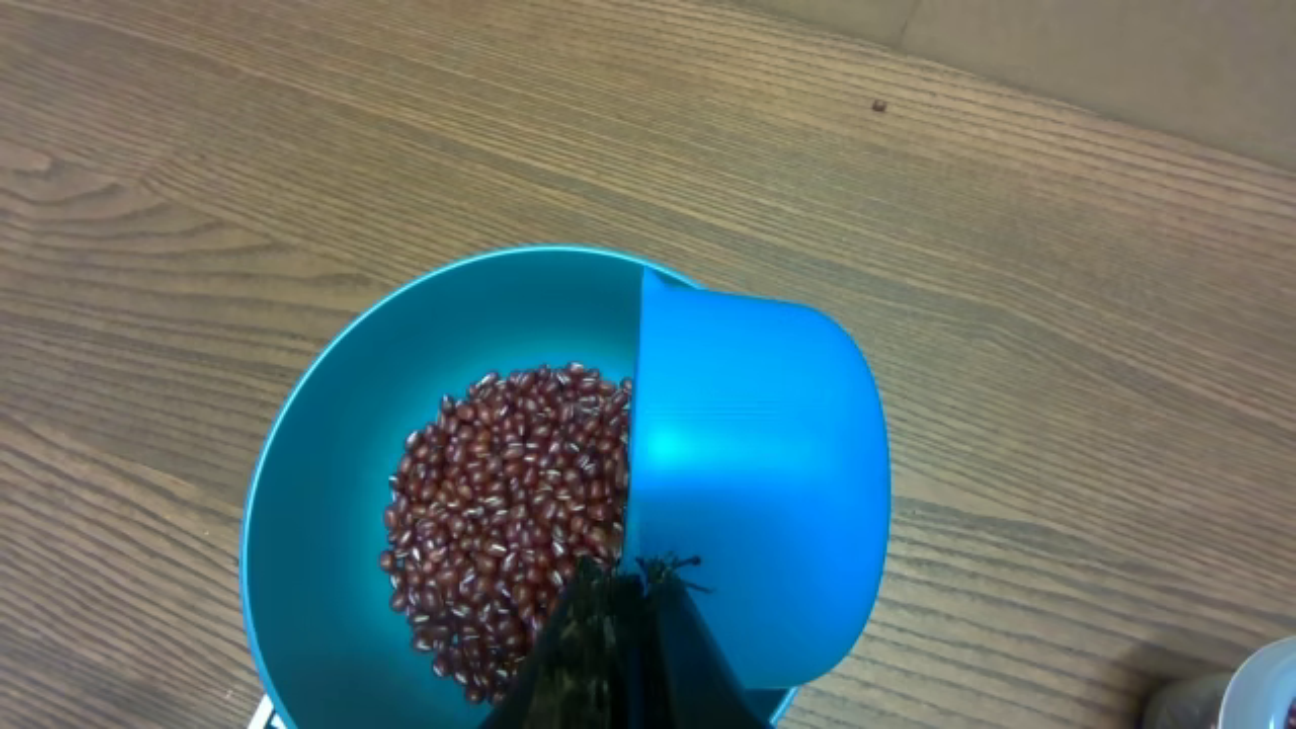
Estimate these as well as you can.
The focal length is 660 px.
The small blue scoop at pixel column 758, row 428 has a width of 4 centimeters.
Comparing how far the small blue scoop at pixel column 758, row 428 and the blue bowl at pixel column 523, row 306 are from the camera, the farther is the blue bowl.
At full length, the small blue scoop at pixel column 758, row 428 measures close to 7 centimeters.
